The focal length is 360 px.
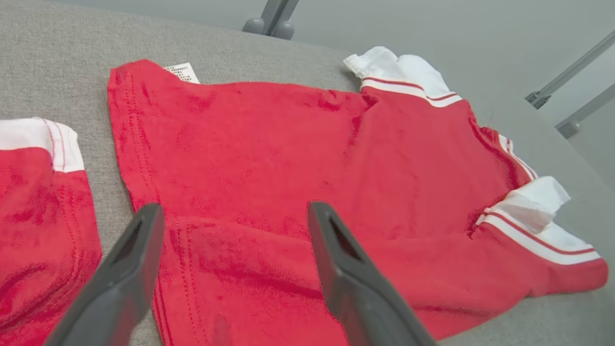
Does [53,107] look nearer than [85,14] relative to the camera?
Yes

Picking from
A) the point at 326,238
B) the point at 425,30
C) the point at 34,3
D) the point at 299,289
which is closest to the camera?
the point at 326,238

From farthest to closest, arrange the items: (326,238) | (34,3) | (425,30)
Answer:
(425,30) > (34,3) > (326,238)

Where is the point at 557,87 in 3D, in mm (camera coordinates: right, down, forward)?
(760, -262, 1231)

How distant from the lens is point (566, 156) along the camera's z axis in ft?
2.054

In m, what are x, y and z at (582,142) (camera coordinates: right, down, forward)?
(0.805, -0.092, 1.198)

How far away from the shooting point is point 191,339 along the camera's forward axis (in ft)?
0.547

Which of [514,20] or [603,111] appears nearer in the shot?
[514,20]

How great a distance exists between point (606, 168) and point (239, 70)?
121.3 centimetres

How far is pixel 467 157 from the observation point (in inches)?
15.54

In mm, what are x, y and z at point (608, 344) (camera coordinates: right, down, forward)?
(267, 153, 365)

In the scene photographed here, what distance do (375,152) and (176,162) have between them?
174mm

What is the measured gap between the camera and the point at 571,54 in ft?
3.829

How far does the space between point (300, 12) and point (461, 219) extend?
547 mm

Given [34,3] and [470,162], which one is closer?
[34,3]

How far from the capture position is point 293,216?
24.6cm

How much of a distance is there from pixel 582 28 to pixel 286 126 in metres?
1.130

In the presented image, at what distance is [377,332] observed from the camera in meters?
0.069

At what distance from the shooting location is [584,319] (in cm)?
36.3

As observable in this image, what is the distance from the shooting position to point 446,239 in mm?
293

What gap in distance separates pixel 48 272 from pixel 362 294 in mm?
132

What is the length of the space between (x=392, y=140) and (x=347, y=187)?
8.8 cm

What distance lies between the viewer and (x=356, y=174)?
0.299m
